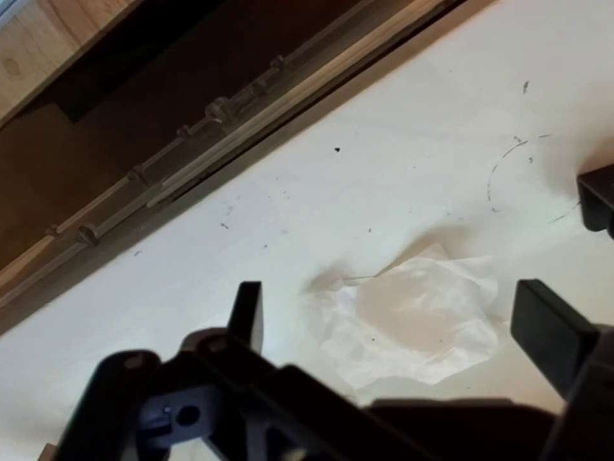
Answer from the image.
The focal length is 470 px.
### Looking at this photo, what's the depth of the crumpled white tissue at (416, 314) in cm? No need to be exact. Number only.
39

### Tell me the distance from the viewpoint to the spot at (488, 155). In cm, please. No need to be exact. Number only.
35

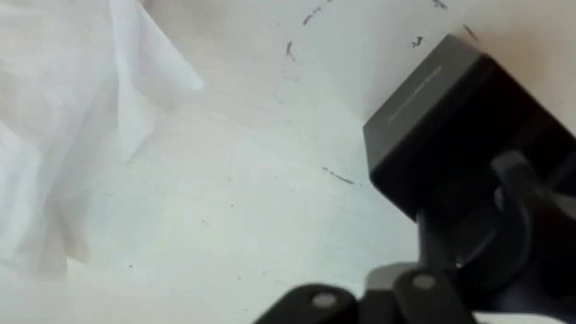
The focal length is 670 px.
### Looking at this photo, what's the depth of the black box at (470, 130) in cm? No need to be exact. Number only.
18

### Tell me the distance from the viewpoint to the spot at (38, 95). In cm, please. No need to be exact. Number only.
22

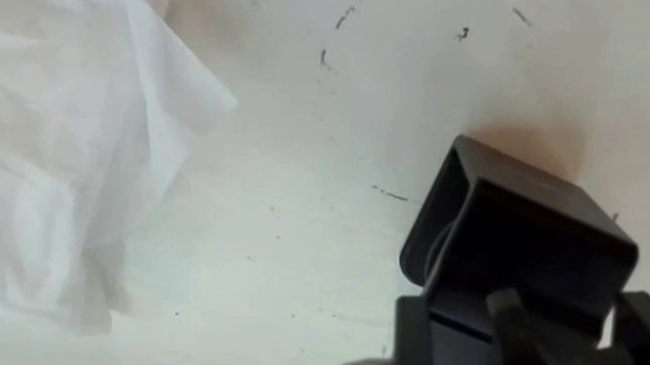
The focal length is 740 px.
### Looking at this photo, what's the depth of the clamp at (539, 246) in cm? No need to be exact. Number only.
18

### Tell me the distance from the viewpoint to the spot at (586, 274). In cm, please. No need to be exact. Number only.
18

